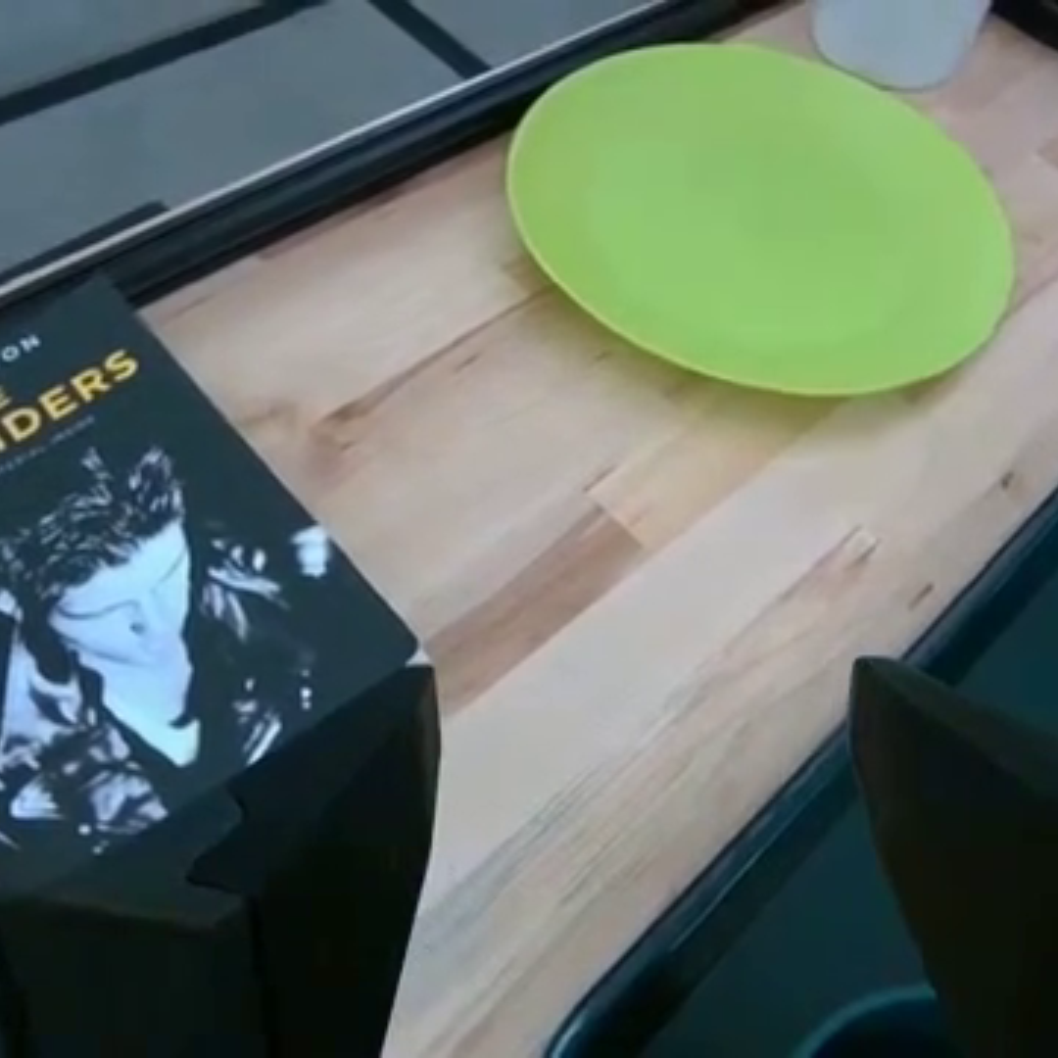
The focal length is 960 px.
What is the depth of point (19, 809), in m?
0.292
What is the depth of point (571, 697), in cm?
34.2
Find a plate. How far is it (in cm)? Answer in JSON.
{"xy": [765, 221], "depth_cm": 48.7}
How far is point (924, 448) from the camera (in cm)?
42.4
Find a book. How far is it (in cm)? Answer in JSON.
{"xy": [113, 618], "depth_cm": 32.0}
